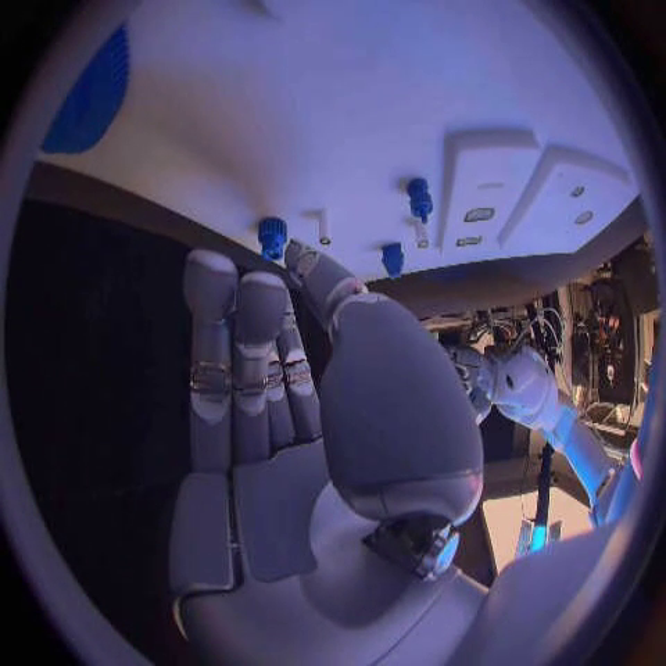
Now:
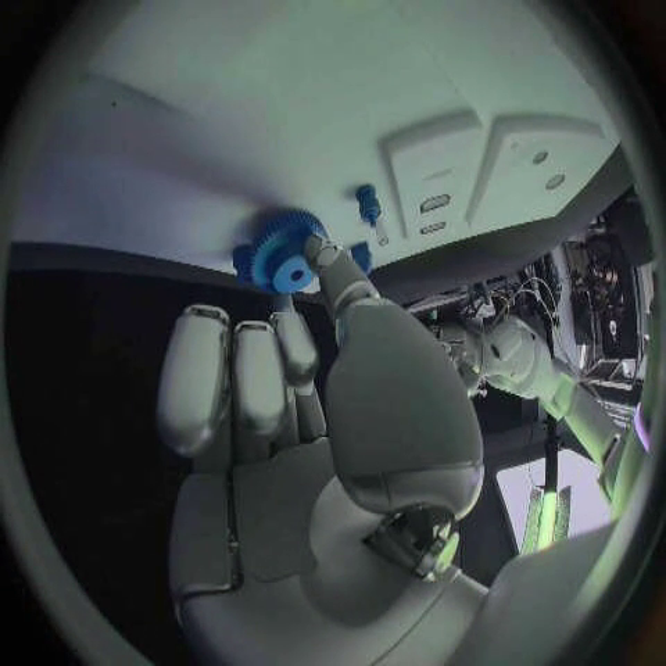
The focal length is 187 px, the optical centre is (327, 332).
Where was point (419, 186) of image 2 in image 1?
[472, 193]
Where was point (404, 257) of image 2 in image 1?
[430, 268]
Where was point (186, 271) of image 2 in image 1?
[204, 236]
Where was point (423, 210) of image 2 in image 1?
[467, 219]
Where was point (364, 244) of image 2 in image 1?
[398, 245]
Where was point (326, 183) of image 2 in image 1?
[384, 166]
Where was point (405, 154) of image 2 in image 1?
[471, 156]
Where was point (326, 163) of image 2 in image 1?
[391, 142]
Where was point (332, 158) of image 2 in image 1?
[398, 139]
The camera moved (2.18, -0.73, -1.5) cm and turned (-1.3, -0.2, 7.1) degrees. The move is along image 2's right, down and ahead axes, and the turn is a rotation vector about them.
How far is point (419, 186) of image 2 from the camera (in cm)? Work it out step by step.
Same point in image 1: (472, 193)
Lens distortion: too large to triangulate
Depth by eye ≈ 9.5 cm
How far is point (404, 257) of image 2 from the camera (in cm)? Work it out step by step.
Same point in image 1: (430, 268)
Lens distortion: too large to triangulate
Depth by eye ≈ 22.3 cm
